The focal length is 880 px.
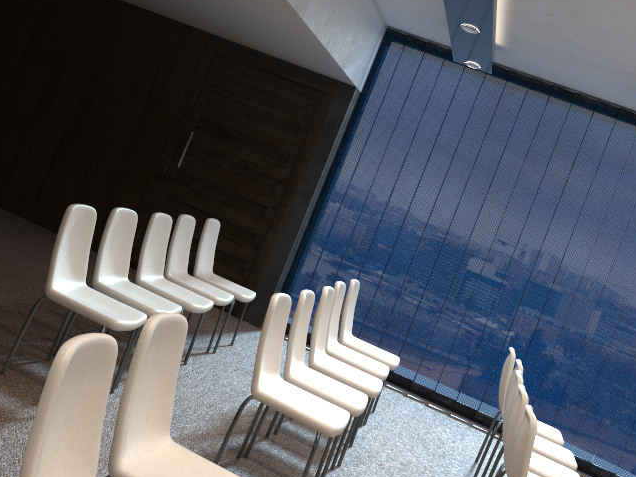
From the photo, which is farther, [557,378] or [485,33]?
[557,378]

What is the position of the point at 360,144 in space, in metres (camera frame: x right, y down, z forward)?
(0.41, -0.91, 8.51)

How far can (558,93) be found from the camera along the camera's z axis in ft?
26.8

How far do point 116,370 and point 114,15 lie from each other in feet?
15.4

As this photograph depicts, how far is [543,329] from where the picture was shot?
8.17 metres

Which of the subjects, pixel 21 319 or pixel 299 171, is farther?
pixel 299 171

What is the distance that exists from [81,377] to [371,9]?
587 centimetres

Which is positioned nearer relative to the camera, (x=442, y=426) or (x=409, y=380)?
(x=442, y=426)

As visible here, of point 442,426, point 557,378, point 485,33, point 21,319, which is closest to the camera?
point 21,319

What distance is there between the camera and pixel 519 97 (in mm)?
8238

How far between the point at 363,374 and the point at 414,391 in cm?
288

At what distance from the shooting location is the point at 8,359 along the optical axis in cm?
443

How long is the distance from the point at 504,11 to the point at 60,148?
4776 millimetres

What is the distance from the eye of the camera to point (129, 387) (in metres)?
2.73

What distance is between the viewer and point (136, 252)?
342 inches

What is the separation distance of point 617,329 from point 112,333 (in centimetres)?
448

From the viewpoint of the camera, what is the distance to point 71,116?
8.81m

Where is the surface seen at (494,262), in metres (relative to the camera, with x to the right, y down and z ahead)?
(1.61, 0.20, 8.26)

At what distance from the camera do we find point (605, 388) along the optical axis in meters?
8.09

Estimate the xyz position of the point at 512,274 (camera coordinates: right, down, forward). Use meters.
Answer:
(1.76, 0.31, 8.23)

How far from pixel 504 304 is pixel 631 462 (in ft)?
5.42

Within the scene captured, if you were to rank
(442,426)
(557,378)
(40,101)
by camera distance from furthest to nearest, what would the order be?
1. (40,101)
2. (557,378)
3. (442,426)

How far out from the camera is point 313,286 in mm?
8558
